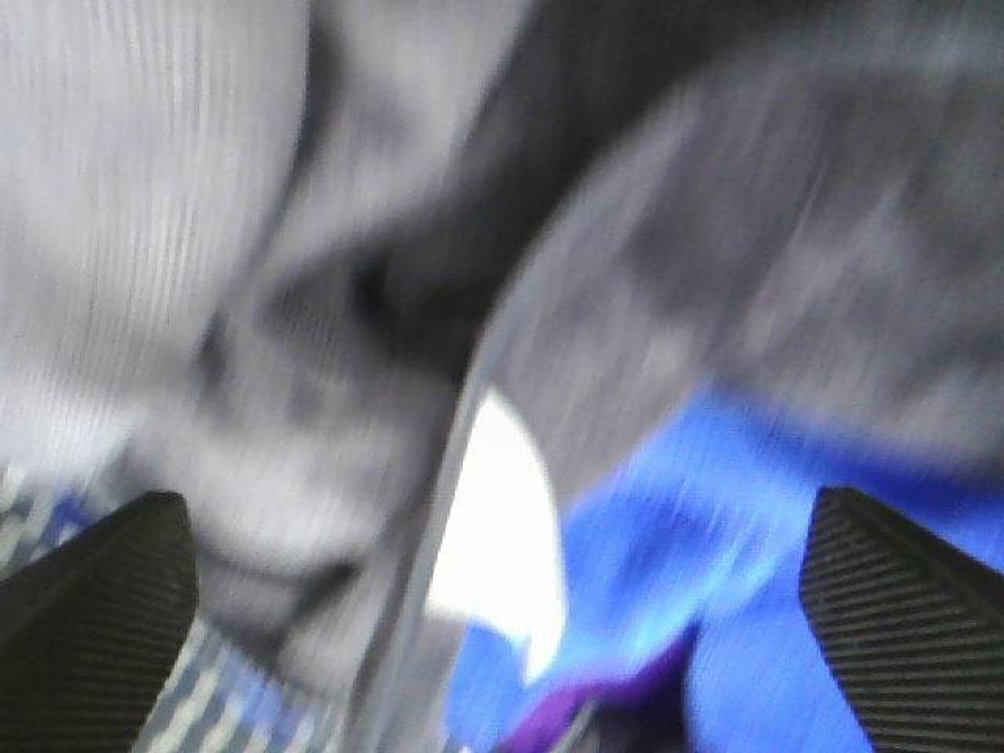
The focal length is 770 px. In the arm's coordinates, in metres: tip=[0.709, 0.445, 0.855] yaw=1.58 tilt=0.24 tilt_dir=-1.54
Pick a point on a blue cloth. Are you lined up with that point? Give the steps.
Blue cloth: at (706, 534)
Going straight down, the gripper lands at: (538, 439)
Error right in the picture ≈ 0.035 m
Error up in the picture ≈ -0.021 m
Picture right, in the arm's axes = (cos(yaw), sin(yaw)) = (cos(1.58), sin(1.58)) = (-0.009, 1.000)
Picture up, in the arm's axes = (-sin(yaw), cos(yaw)) = (-1.000, -0.009)
Move = error right × picture right + error up × picture up = 0.035 × (-0.009, 1.000) + (-0.021) × (-1.000, -0.009) = (0.021, 0.035) m
Goal = tip + move = (0.709, 0.445) + (0.021, 0.035) = (0.730, 0.480) m
Length of the move = √(0.021² + 0.035²) = 0.041 m
Lined up (within 0.02 m)? 0.041 ≥ 0.02, so no
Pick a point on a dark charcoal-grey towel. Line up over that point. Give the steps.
Dark charcoal-grey towel: at (753, 267)
Going straight down, the gripper lands at: (538, 439)
Error right in the picture ≈ 0.037 m
Error up in the picture ≈ 0.035 m
Picture right, in the arm's axes = (cos(yaw), sin(yaw)) = (cos(1.58), sin(1.58)) = (-0.009, 1.000)
Picture up, in the arm's axes = (-sin(yaw), cos(yaw)) = (-1.000, -0.009)
Move = error right × picture right + error up × picture up = 0.037 × (-0.009, 1.000) + 0.035 × (-1.000, -0.009) = (-0.035, 0.037) m
Goal = tip + move = (0.709, 0.445) + (-0.035, 0.037) = (0.674, 0.482) m
Length of the move = √((-0.035)² + 0.037²) = 0.051 m
Lined up already (within 0.02 m)? 0.051 ≥ 0.02, so no
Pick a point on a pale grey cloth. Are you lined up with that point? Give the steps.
Pale grey cloth: at (110, 236)
Going straight down, the gripper lands at: (538, 439)
Error right in the picture ≈ -0.064 m
Error up in the picture ≈ 0.044 m
Picture right, in the arm's axes = (cos(yaw), sin(yaw)) = (cos(1.58), sin(1.58)) = (-0.009, 1.000)
Picture up, in the arm's axes = (-sin(yaw), cos(yaw)) = (-1.000, -0.009)
Move = error right × picture right + error up × picture up = -0.064 × (-0.009, 1.000) + 0.044 × (-1.000, -0.009) = (-0.043, -0.064) m
Goal = tip + move = (0.709, 0.445) + (-0.043, -0.064) = (0.666, 0.381) m
Length of the move = √((-0.043)² + (-0.064)²) = 0.077 m
Lined up (within 0.02 m)? 0.077 ≥ 0.02, so no
